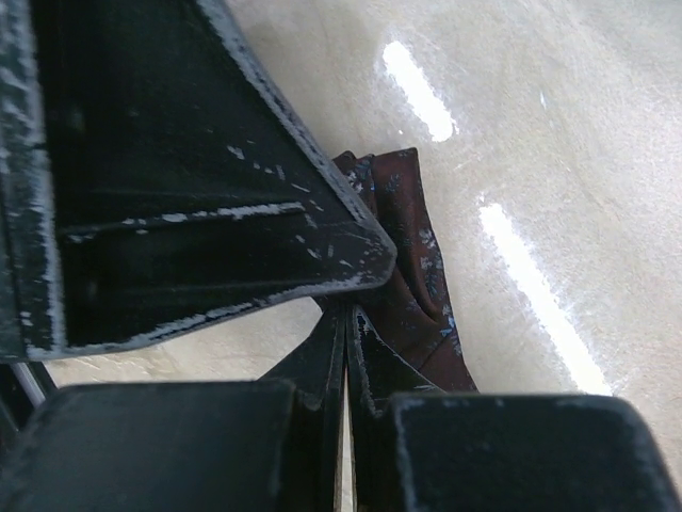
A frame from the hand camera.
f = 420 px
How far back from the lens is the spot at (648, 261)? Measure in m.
about 0.151 meters
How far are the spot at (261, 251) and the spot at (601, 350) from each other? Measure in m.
about 0.135 meters
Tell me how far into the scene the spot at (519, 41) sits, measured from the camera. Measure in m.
about 0.152 meters
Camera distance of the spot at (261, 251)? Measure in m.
about 0.095 meters
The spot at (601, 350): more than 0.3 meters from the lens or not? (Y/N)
N
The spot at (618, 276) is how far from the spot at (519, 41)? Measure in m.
about 0.094 meters
